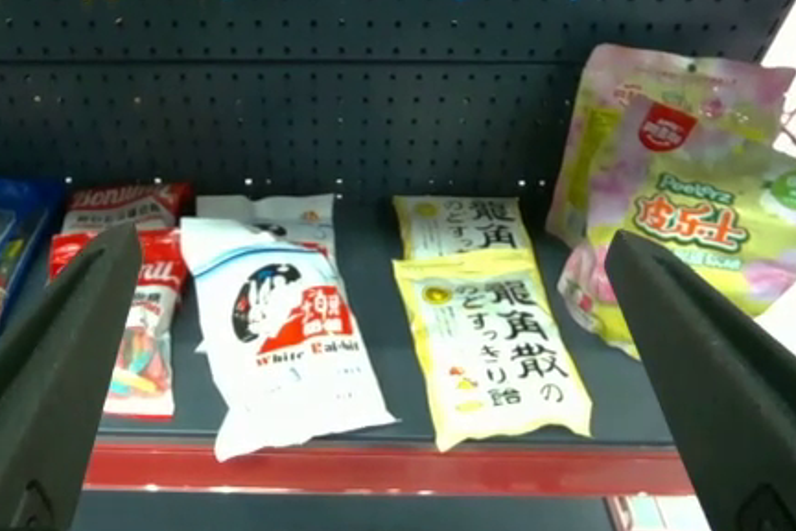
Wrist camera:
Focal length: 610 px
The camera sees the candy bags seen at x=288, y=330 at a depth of 45.7cm.
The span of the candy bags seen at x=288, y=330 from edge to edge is 11.5cm.
